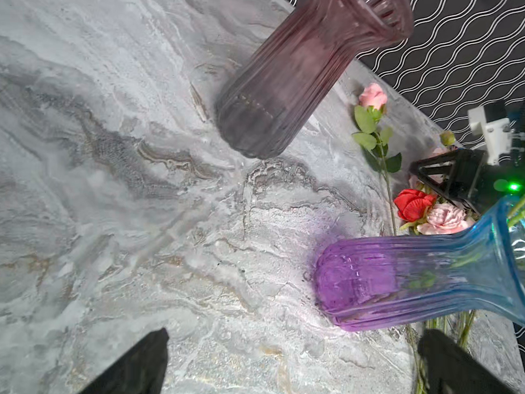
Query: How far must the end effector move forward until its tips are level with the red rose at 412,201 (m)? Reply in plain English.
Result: For the fingertips to be even with the red rose at 412,201, the arm must advance 0.367 m.
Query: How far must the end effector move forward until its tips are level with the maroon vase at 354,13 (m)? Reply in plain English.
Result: For the fingertips to be even with the maroon vase at 354,13, the arm must advance 0.152 m.
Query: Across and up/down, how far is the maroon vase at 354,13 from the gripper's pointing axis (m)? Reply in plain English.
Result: In the gripper frame, pointing the fingers straight at the maroon vase at 354,13 calls for a shift of 0.039 m right and 0.110 m up.
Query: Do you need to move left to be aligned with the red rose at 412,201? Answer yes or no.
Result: no
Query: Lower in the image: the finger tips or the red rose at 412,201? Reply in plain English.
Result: The finger tips are lower in the image.
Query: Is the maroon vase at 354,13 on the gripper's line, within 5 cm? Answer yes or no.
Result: no
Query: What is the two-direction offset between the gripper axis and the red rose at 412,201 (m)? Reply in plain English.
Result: The in-plane displacement from the gripper axis to the red rose at 412,201 amounts to 0.210 m right and 0.136 m down.
